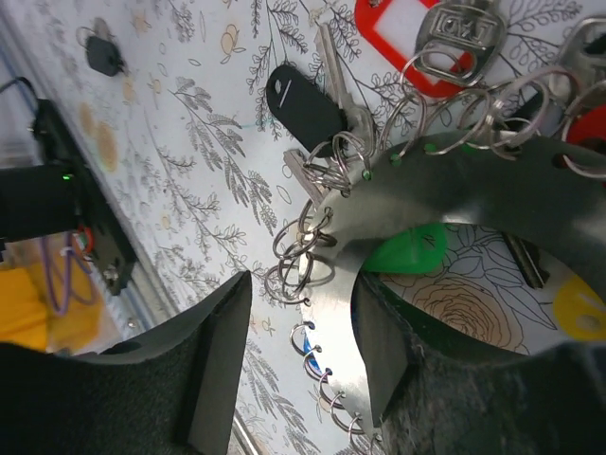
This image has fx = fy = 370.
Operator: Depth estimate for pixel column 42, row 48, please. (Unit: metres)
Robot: 0.344m.
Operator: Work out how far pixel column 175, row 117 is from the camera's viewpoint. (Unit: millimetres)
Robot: 220mm.
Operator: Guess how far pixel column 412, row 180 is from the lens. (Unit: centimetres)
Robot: 11.6cm.
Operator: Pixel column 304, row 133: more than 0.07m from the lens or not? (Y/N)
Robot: Y.
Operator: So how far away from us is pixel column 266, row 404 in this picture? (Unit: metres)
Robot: 0.228m.
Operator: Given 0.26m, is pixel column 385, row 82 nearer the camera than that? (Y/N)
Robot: Y.
